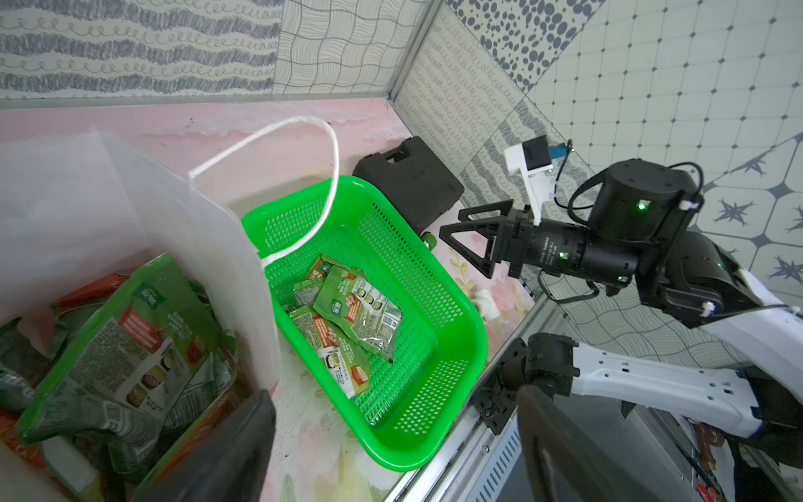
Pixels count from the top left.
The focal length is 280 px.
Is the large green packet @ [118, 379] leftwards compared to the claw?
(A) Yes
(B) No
(A) Yes
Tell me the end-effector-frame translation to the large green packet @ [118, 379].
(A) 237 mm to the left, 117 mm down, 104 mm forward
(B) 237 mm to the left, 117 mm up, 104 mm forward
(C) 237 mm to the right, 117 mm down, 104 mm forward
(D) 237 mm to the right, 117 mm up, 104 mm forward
(A) 237 mm to the left, 117 mm down, 104 mm forward
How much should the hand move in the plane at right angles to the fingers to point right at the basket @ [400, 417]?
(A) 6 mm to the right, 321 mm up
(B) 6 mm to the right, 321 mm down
(B) 6 mm to the right, 321 mm down
